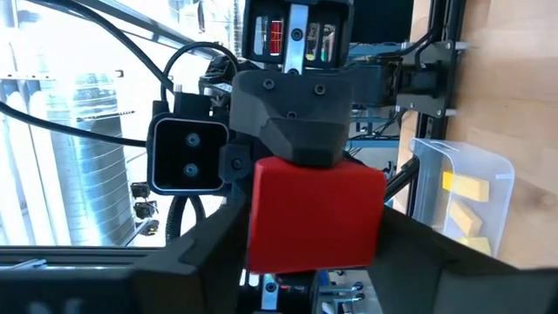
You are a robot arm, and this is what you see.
what's the camera-frame offset from the red block at [316, 205] to the yellow block at [467, 221] (left/right, up/down, forward/back)? Roughly is fine. -> right: 26 cm, then down: 8 cm, then forward: 32 cm
Is the 2 cm opening of the gripper too small for the red block at [316, 205]? Yes or no? -> yes
